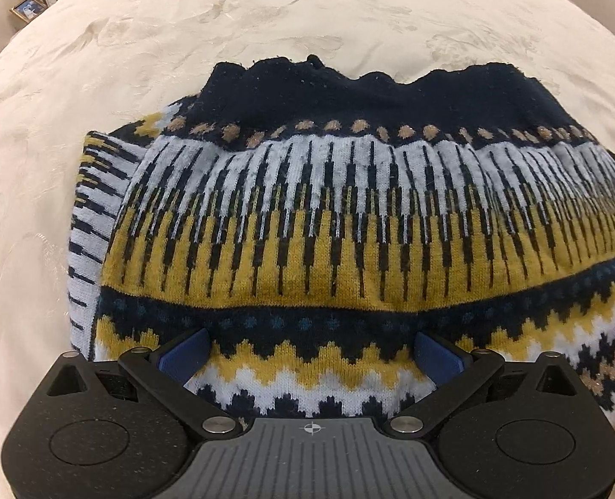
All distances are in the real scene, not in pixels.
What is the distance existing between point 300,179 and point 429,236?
0.062 meters

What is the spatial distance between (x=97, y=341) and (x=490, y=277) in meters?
0.176

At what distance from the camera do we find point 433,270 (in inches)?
4.87

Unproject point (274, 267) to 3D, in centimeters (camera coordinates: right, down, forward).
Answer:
(-1.3, 0.7, 12.7)

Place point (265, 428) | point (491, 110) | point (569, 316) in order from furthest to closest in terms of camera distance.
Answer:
point (491, 110), point (569, 316), point (265, 428)

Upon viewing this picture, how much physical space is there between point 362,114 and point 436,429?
0.495 feet

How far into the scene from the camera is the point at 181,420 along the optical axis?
0.202ft

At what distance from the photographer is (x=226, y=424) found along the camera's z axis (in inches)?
2.38

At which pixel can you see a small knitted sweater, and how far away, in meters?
(315,212), 0.134 meters

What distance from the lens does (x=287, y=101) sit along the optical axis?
0.542 ft

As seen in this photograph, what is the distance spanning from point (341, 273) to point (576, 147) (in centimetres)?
18.1

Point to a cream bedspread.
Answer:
(102, 81)

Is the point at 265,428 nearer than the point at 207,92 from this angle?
Yes

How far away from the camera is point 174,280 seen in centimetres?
12.9

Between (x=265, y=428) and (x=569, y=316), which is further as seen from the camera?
(x=569, y=316)

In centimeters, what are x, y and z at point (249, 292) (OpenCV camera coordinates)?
(-2.3, 1.7, 12.5)

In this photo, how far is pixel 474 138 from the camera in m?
0.149

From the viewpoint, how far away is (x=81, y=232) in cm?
13.5

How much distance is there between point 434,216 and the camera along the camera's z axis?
0.130m
